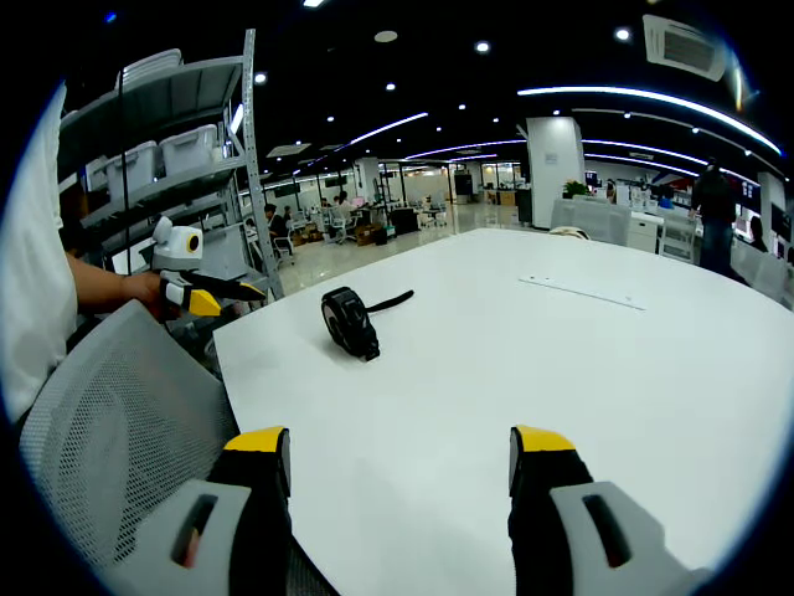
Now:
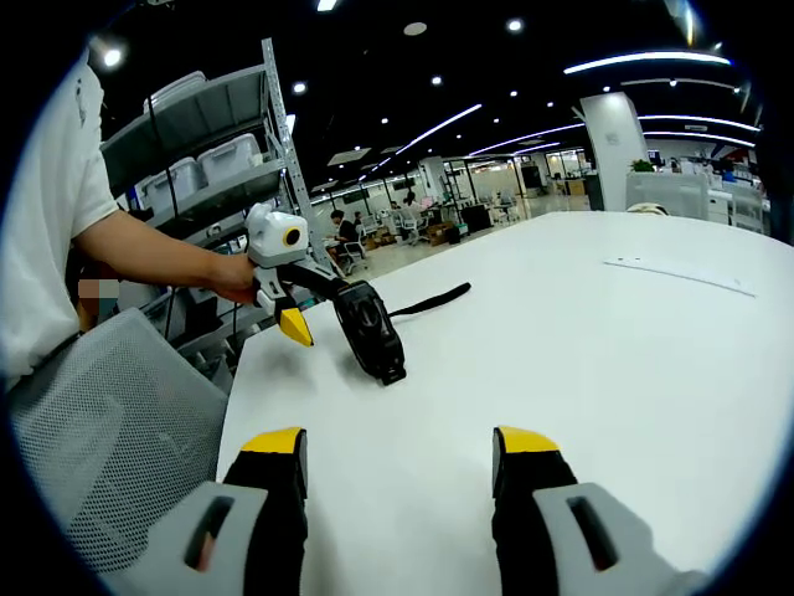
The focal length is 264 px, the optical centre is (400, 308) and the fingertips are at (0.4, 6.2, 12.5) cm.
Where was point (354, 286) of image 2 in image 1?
[342, 291]
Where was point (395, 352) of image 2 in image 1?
[371, 338]
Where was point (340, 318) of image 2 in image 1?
[329, 313]
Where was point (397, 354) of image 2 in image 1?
[373, 340]
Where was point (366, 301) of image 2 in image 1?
[354, 302]
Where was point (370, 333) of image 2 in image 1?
[356, 325]
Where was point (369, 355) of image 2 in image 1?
[353, 341]
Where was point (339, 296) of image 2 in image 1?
[331, 298]
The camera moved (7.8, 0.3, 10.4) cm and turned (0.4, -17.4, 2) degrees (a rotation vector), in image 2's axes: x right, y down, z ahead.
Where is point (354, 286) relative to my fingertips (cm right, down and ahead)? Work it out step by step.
Match in image 1: (342, 291)
Lens distortion: small
Without the rotation = (342, 291) rotated by (-0.4, 17.4, -2) degrees = (423, 294)
Parallax in x = 423 − 354 = 69 px
Pixels from centre = 423 − 400 = 23 px
Depth = (focal length × move right − pixels from centre × move ahead) ÷ parallax = (264 × 7.8 − 23 × 10.4) ÷ 69 = (2059.2 − 239.2) ÷ 69 = 1820 ÷ 69 = 26.4 cm
Right of the camera = (x − centre x) × depth ÷ focal length = (354 − 400) × 26.4 ÷ 264 = -4.6 cm
Down from the camera = (y − centre y) × depth ÷ focal length = (286 − 308) × 26.4 ÷ 264 = -2.2 cm
From the fingertips = (right, down, depth) − fingertips = (-4.6, -2.2, 26.4) − (0.4, 6.2, 12.5) = (-5.0, -8.4, 13.9) cm
Between the fingers? no
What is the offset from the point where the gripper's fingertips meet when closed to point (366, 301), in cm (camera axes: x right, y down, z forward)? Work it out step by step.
Match in image 1: (354, 302)
Lens distortion: small
Without the rotation = (354, 302) rotated by (-0.4, 17.4, -2) degrees = (435, 304)
Parallax in x = 435 − 366 = 69 px
Pixels from centre = 435 − 400 = 35 px
Depth = (focal length × move right − pixels from centre × move ahead) ÷ parallax = (264 × 7.8 − 35 × 10.4) ÷ 69 = (2059.2 − 364) ÷ 69 = 1695.2 ÷ 69 = 24.6 cm
Right of the camera = (x − centre x) × depth ÷ focal length = (366 − 400) × 24.6 ÷ 264 = -3.2 cm
Down from the camera = (y − centre y) × depth ÷ focal length = (301 − 308) × 24.6 ÷ 264 = -0.7 cm
From the fingertips = (right, down, depth) − fingertips = (-3.2, -0.7, 24.6) − (0.4, 6.2, 12.5) = (-3.6, -6.9, 12.1) cm
Between the fingers? no
